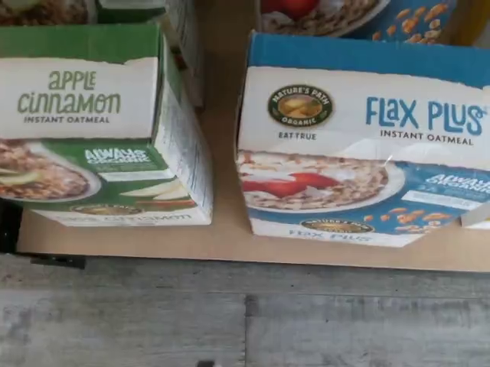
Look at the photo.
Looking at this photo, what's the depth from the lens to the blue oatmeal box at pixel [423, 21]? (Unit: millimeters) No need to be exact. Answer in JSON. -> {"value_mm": 307}
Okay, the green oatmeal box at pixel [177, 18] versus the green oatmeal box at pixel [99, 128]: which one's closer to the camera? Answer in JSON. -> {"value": "green oatmeal box at pixel [99, 128]"}
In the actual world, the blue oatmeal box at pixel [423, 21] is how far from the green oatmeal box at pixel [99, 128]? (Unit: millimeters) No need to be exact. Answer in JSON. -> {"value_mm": 222}
